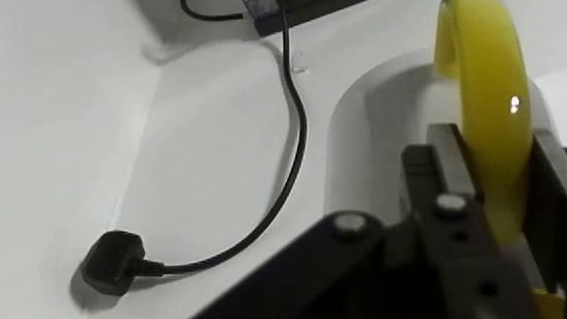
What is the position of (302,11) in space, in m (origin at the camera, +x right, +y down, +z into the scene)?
(0.024, -0.175, 0.821)

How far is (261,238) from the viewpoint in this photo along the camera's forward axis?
1.985 feet

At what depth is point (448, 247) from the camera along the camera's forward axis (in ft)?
0.37

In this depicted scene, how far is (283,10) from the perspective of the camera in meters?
0.81

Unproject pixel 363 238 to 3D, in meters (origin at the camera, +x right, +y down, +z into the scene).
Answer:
(0.014, 0.013, 0.118)

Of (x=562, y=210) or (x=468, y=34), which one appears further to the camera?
(x=468, y=34)

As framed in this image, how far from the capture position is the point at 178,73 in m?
0.87

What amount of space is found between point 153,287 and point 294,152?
0.17m

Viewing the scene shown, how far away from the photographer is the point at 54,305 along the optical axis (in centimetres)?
60.2

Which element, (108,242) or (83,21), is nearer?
(108,242)

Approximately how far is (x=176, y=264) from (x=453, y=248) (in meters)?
0.54

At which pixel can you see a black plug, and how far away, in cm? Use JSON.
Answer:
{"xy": [114, 264], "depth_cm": 60.4}

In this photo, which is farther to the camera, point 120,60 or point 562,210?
point 120,60

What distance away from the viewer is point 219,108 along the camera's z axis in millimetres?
774

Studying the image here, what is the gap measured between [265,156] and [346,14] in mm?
223

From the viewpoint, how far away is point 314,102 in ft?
2.33

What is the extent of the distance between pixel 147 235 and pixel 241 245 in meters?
0.12

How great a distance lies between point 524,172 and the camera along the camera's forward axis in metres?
0.15
